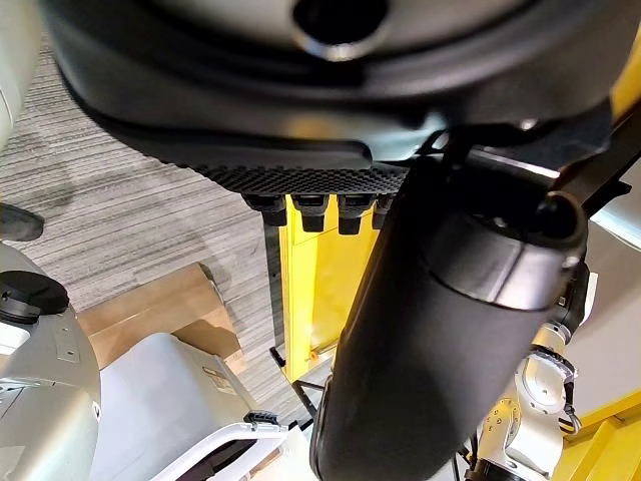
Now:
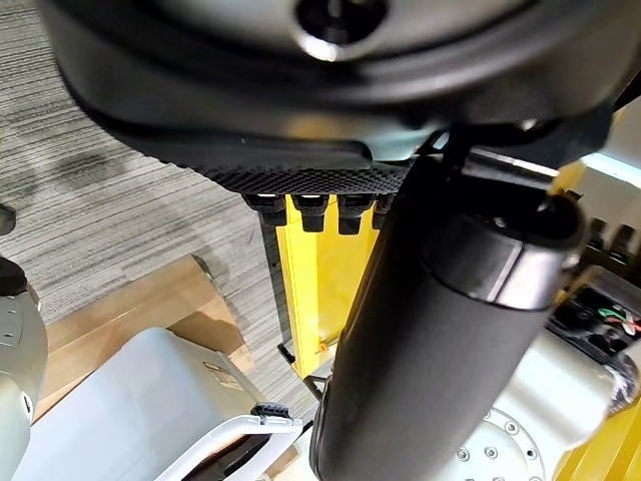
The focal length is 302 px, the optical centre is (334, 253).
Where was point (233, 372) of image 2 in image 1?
[228, 375]
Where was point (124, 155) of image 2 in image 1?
[148, 175]
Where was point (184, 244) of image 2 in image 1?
[193, 253]
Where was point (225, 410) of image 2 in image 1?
[222, 415]
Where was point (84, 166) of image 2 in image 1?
[110, 183]
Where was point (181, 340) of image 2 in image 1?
[184, 345]
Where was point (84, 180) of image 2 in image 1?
[109, 195]
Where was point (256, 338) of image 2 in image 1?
[251, 340]
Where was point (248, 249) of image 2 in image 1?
[252, 259]
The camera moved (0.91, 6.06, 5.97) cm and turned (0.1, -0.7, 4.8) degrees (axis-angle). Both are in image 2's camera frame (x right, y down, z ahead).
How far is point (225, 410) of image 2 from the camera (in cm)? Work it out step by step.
Same point in image 1: (222, 415)
Lens distortion: small
Without the rotation = (222, 415) rotated by (-0.1, 0.7, -4.8) degrees = (240, 424)
Parallax in x = 240 − 225 = 15 px
Pixels from centre = 240 − 334 = -94 px
Depth = (focal length × move right − pixels from centre × move ahead) ÷ parallax = (302 × 0.91 − (-94) × 5.97) ÷ 15 = (274.82 − (-561.18)) ÷ 15 = 836 ÷ 15 = 55.7 cm
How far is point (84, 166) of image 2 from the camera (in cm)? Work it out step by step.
Same point in image 1: (110, 183)
Lens distortion: small
Without the rotation = (110, 183) rotated by (-0.1, 0.7, -4.8) degrees = (111, 203)
Parallax in y = 203 − 166 = 37 px
Pixels from centre = 203 − 253 = -50 px
Depth = (focal length × move down − pixels from centre × move ahead) ÷ parallax = (302 × 6.06 − (-50) × 5.97) ÷ 37 = (1830.12 − (-298.5)) ÷ 37 = 2128.62 ÷ 37 = 57.5 cm
